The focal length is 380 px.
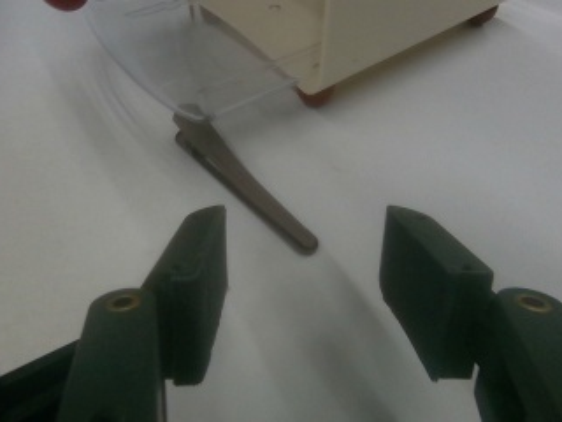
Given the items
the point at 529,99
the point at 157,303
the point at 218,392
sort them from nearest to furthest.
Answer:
the point at 157,303 → the point at 218,392 → the point at 529,99

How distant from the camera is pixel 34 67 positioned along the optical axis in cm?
19.4

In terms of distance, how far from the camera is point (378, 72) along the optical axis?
19.7cm

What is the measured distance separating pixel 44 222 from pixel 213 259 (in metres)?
0.094

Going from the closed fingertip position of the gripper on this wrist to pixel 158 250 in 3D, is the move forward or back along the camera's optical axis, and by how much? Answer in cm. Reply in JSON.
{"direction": "forward", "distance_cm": 2.1}

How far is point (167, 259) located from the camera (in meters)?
0.073

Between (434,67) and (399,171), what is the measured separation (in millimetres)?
79

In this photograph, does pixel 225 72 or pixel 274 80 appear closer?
pixel 274 80

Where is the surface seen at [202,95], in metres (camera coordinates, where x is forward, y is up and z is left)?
(0.180, 0.054, 0.037)

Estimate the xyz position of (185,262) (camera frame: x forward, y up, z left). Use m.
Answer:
(0.072, -0.010, 0.018)

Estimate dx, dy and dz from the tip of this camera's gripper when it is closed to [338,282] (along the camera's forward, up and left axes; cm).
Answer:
(1.6, -1.7, -1.3)

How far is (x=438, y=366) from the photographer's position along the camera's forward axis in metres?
0.073

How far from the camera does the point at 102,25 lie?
221 mm

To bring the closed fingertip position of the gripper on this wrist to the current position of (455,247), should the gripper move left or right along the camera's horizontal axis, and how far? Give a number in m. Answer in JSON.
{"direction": "right", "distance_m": 0.029}

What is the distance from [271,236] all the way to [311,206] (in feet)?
0.067

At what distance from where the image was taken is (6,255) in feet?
0.427

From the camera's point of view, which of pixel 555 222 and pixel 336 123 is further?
pixel 336 123

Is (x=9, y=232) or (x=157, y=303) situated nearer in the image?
(x=157, y=303)

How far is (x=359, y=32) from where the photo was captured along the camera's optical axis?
0.147 meters

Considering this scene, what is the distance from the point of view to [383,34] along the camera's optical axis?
157mm

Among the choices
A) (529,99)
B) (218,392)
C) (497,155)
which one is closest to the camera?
(218,392)

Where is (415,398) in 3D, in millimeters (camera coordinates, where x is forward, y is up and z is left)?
(109, -53, -38)

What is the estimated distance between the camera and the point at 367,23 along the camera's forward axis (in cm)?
14.6

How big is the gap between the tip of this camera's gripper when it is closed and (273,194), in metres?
0.040

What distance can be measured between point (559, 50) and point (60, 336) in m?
0.274

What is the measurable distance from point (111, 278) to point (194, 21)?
0.159 metres
